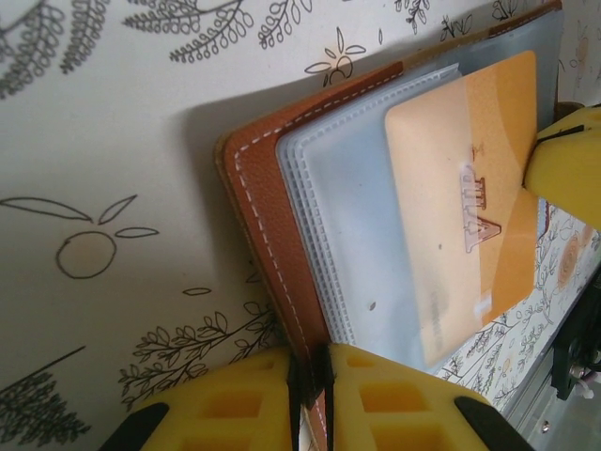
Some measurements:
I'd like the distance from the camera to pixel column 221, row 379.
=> I'd estimate 7.3 centimetres.
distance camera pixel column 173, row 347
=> 7.2 centimetres or so.
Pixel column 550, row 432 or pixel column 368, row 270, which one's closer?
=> Pixel column 368, row 270 is closest.
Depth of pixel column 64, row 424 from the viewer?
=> Roughly 6.2 centimetres from the viewpoint.
